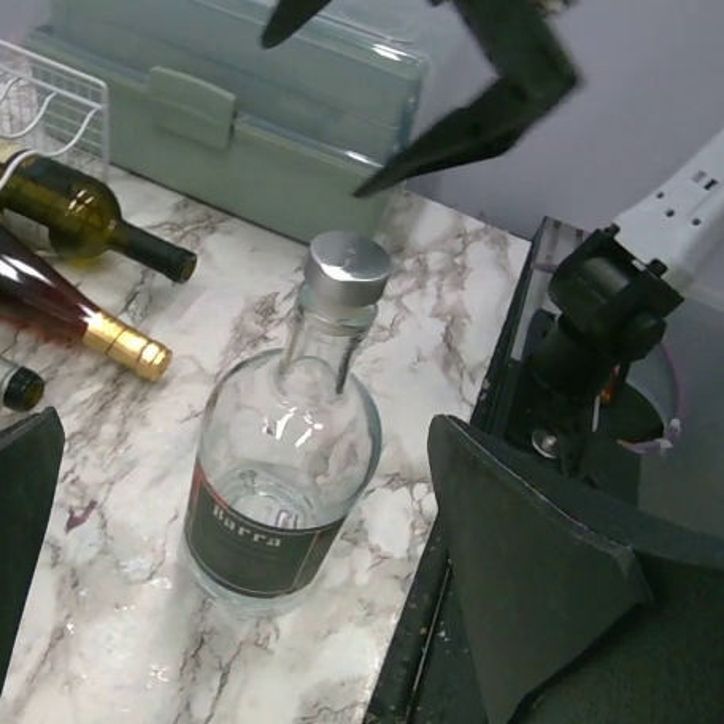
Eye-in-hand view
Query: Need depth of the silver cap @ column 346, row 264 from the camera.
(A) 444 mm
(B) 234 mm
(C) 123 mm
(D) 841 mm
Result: B
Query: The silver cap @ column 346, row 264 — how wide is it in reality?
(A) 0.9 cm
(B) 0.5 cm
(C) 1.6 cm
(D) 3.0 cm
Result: D
